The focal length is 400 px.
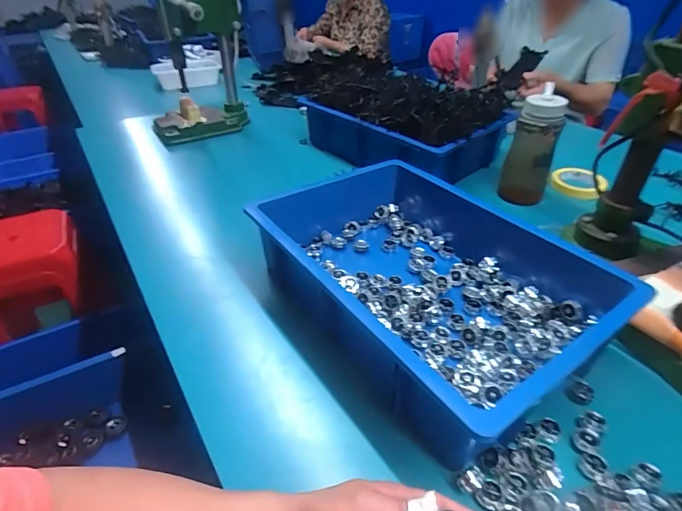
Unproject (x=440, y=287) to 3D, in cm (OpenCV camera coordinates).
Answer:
(14.7, 4.7, 58.4)

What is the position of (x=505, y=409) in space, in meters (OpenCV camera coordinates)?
(0.136, 0.127, 0.328)

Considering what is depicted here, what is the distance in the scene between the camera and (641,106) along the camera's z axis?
53.5 cm

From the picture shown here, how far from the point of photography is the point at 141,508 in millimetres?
303

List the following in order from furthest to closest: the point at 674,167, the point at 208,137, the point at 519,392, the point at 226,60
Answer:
the point at 226,60 → the point at 208,137 → the point at 674,167 → the point at 519,392

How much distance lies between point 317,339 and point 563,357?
0.346m

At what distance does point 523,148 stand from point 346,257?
495 millimetres

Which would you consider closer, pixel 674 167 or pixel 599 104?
pixel 674 167

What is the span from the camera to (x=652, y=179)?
964 mm

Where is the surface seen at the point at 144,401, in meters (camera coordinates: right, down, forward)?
(-0.361, 0.268, 0.730)

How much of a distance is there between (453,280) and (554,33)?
1453 mm

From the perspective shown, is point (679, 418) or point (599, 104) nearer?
point (679, 418)

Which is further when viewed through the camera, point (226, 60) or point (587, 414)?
point (226, 60)

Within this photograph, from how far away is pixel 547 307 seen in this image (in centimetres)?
54.2

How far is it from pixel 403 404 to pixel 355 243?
0.330 metres

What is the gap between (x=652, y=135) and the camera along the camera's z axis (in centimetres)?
53.6

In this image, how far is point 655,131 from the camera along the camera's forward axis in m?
0.530

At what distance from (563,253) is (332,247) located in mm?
352

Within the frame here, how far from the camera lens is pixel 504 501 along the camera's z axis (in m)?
0.360

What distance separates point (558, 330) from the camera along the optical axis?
513 millimetres

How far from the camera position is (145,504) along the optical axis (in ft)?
1.002

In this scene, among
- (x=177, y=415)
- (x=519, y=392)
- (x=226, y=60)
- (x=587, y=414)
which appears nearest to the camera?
(x=519, y=392)

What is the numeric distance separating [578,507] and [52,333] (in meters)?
1.424
